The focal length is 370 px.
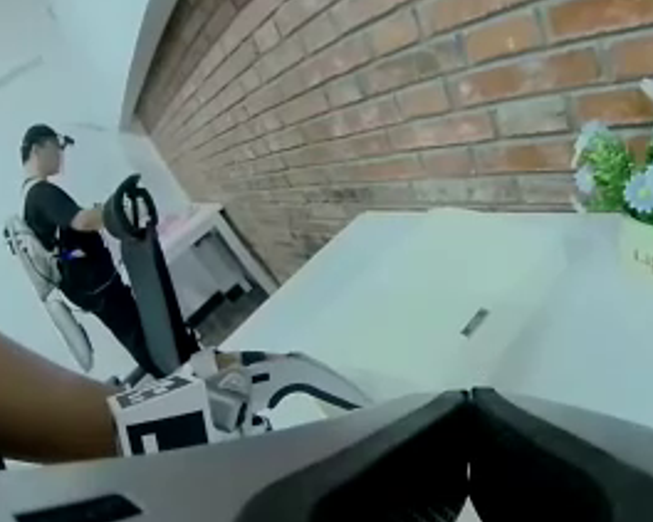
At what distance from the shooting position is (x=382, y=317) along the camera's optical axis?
560mm

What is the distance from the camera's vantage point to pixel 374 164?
0.789 meters

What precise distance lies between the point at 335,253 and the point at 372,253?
0.384 ft

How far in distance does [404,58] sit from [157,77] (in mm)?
1460

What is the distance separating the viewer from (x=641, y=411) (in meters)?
0.229

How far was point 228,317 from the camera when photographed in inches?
111.38

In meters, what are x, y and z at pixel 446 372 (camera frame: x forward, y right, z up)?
(0.408, 0.129, -0.130)

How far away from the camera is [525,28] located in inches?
13.92

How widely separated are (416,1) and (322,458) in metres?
0.561

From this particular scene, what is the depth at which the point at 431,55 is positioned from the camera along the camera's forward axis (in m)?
0.491

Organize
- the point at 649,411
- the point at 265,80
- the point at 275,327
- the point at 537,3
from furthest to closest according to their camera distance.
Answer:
1. the point at 265,80
2. the point at 275,327
3. the point at 537,3
4. the point at 649,411

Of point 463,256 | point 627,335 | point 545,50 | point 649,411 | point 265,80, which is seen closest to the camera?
point 649,411

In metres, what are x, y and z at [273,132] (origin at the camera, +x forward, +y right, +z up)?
(1.062, -0.161, 0.355)

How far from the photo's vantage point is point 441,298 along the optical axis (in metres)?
0.514

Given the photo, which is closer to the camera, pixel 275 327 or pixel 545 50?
pixel 545 50

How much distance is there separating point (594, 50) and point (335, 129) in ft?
1.920

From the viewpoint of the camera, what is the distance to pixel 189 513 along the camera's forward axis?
0.059 metres

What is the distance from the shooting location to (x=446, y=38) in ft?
1.485

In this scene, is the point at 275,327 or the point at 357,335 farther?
the point at 275,327

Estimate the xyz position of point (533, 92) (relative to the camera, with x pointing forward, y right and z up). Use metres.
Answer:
(0.403, 0.257, 0.221)

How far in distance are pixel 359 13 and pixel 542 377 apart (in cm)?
59.3

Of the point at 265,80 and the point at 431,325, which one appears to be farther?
the point at 265,80

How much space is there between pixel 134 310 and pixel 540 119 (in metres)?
1.465
